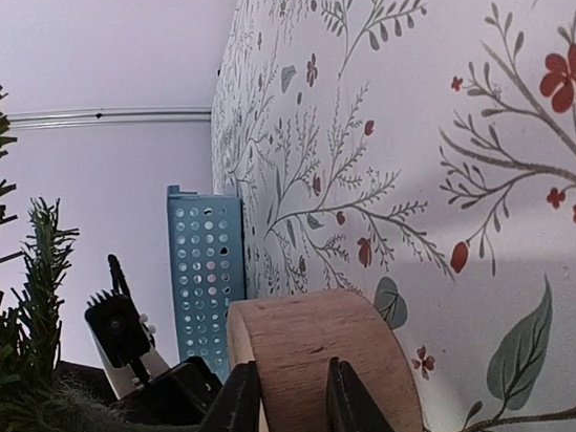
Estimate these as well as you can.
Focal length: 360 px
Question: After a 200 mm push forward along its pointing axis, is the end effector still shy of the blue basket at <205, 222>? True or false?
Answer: True.

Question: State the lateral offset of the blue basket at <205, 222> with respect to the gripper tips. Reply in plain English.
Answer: To line the gripper up with the blue basket at <205, 222>, it needs to move 0.089 m to the left.

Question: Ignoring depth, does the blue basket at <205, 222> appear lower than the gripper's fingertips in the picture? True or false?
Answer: False.

